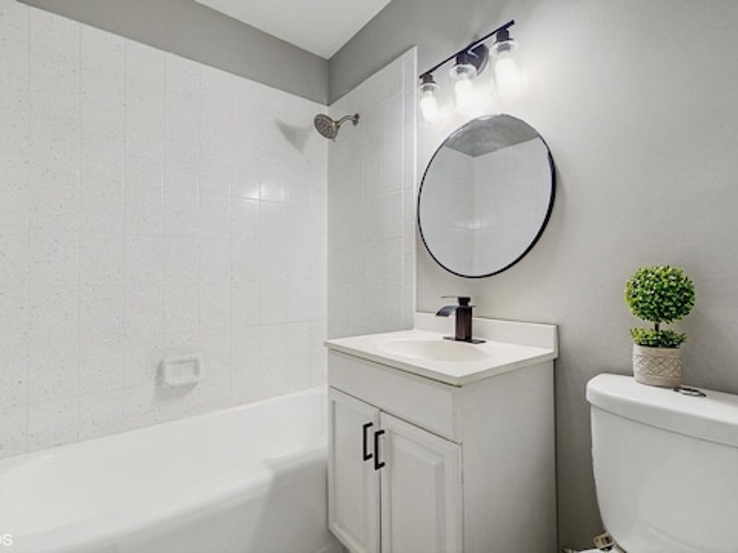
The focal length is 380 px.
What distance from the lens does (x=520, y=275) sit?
4.33 ft

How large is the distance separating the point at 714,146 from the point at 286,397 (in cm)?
202

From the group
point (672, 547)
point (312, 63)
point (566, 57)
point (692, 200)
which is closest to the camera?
point (672, 547)

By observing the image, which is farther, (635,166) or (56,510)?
(56,510)

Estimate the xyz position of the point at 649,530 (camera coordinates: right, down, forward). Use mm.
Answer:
(609, 551, 798)

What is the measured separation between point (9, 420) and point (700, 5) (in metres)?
2.56

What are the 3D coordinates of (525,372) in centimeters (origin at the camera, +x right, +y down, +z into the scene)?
(47, 29, 111)

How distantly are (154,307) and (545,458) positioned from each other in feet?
5.58

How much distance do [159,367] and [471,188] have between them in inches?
63.3

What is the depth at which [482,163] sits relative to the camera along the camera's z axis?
1446 mm

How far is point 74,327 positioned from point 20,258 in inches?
12.7

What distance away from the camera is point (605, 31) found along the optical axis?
110cm

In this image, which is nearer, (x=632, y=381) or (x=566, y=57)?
(x=632, y=381)

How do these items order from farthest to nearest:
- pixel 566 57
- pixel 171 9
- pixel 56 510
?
pixel 171 9, pixel 56 510, pixel 566 57

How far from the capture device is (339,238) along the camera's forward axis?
221 centimetres

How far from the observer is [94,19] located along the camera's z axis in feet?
5.31

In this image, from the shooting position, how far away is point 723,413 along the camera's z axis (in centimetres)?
73

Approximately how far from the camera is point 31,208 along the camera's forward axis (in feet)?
4.89

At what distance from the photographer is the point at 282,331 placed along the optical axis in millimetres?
2141

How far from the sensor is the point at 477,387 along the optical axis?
98cm

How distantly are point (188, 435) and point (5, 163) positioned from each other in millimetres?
1318

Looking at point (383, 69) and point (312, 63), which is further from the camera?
point (312, 63)

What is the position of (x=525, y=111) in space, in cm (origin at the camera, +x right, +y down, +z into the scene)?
(55, -58, 130)
